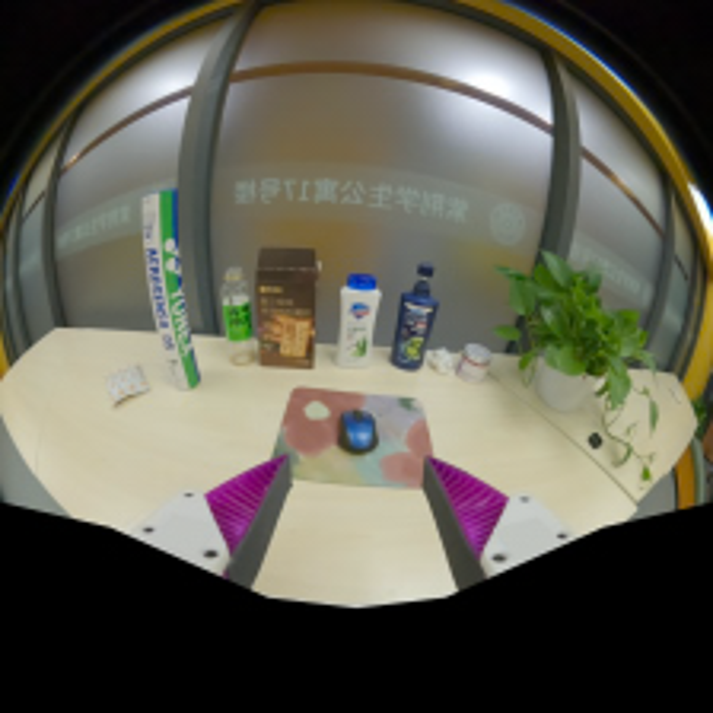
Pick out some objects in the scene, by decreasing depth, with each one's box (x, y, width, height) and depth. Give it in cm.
- crumpled white paper: [427, 347, 28, 29]; 63.8 cm
- small white jar: [455, 344, 35, 38]; 58.6 cm
- dark blue pump bottle: [392, 261, 47, 108]; 54.7 cm
- white bottle: [337, 274, 45, 92]; 52.8 cm
- white bottle: [223, 267, 32, 99]; 50.6 cm
- brown box: [255, 248, 63, 121]; 48.7 cm
- colorful mouse pad: [274, 388, 159, 99]; 47.5 cm
- white tissue packet: [105, 366, 45, 38]; 43.9 cm
- blue computer mouse: [337, 411, 42, 44]; 41.6 cm
- shuttlecock tube: [143, 191, 58, 201]; 30.0 cm

